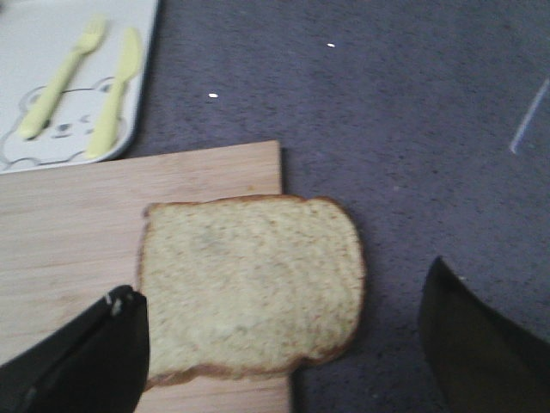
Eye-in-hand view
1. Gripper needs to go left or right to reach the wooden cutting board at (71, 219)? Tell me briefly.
Left, I think.
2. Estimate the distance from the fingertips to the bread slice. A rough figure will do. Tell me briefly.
147 mm.
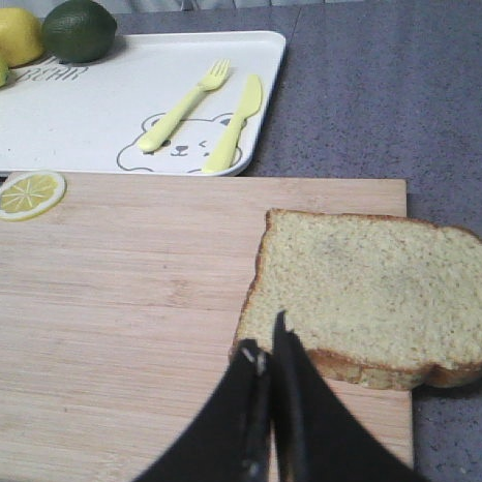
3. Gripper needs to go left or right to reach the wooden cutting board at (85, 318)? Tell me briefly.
Left, I think.
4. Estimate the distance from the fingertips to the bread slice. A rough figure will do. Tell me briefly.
180 mm.
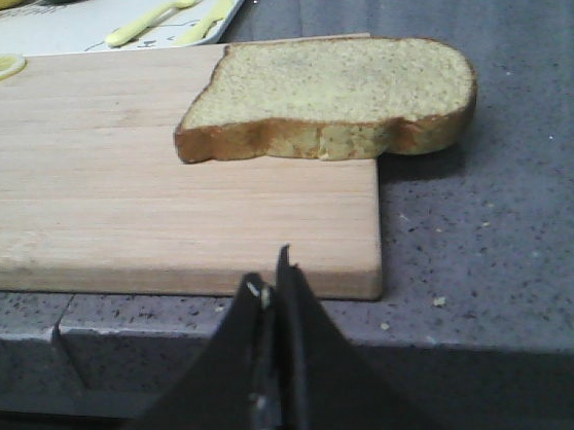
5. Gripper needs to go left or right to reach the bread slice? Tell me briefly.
Right, I think.
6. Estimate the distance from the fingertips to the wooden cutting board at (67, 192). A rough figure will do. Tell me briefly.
158 mm.
